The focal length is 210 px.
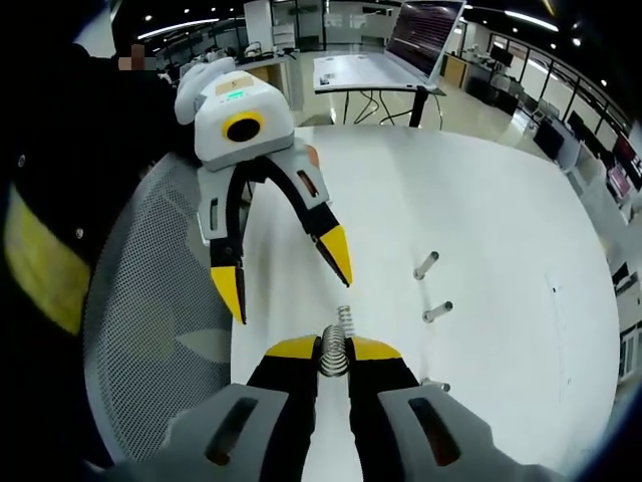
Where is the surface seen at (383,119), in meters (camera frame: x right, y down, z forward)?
(0.551, -1.257, 1.818)

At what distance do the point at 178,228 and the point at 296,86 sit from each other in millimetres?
2393

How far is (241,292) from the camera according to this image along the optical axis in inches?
6.08

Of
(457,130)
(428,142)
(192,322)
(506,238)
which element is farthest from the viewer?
(457,130)

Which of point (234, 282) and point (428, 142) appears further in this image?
point (428, 142)

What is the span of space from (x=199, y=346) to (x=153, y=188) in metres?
0.214

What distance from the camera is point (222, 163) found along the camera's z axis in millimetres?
142

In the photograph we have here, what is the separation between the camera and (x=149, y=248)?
0.609ft

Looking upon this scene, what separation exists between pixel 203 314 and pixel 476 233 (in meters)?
0.453

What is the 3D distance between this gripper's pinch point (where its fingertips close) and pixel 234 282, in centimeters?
8.6

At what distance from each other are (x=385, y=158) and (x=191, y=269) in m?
0.407

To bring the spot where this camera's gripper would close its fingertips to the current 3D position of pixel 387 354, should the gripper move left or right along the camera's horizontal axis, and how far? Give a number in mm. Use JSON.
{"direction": "right", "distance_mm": 23}

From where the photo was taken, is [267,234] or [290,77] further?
[290,77]

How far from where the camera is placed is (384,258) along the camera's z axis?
29.3cm

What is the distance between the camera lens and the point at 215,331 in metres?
0.255

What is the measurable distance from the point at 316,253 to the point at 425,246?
0.541 ft

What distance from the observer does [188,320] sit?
218 millimetres

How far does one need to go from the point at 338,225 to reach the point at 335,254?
23mm

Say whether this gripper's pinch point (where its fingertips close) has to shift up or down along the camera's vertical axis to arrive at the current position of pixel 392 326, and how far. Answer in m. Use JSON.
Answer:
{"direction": "down", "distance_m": 0.040}

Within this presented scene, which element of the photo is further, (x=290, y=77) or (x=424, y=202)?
(x=290, y=77)

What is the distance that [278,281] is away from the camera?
28.0 centimetres

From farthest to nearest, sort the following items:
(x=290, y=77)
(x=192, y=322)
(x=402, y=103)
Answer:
(x=402, y=103) > (x=290, y=77) > (x=192, y=322)

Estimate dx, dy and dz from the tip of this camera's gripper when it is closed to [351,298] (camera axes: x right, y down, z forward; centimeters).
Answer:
(2.5, 0.6, 14.0)

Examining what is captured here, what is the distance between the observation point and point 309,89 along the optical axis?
2.112 metres

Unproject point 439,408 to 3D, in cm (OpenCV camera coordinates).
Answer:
(3.3, 4.8, 4.3)

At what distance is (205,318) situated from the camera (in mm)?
245

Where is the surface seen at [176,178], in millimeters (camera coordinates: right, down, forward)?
(-204, -90, 220)
